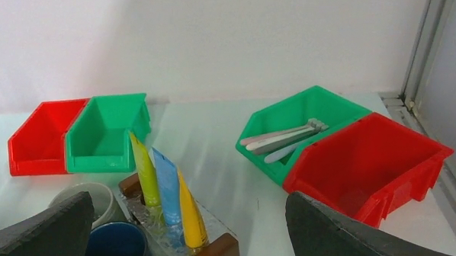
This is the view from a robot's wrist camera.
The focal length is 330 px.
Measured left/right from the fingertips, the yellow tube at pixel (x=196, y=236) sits 0.01 meters right.
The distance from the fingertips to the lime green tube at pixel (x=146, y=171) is 0.26 meters.
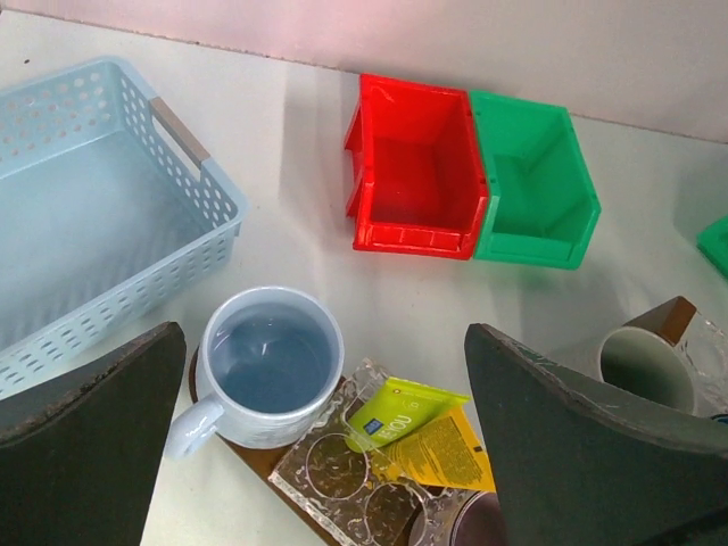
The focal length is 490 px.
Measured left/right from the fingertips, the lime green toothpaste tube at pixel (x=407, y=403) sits 0.05 meters right.
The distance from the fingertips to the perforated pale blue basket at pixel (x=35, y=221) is 0.40 meters.
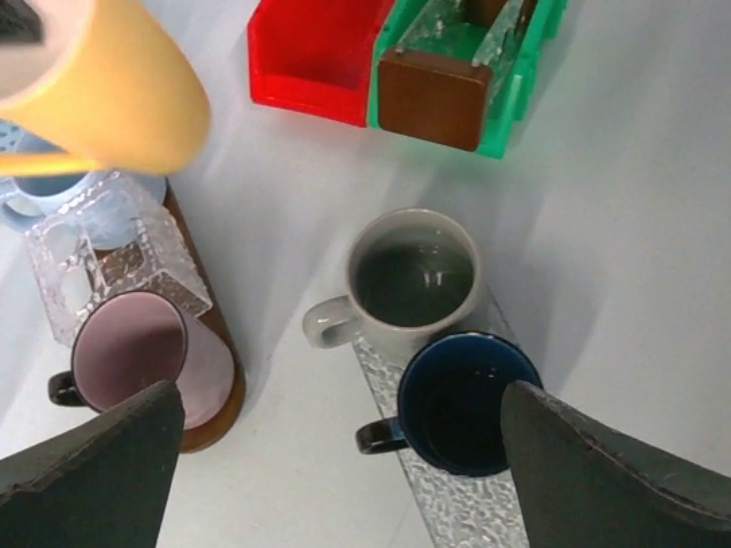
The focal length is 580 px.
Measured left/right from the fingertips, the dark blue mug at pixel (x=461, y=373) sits 0.09 meters right.
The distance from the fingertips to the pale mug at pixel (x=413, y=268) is 0.33 meters.
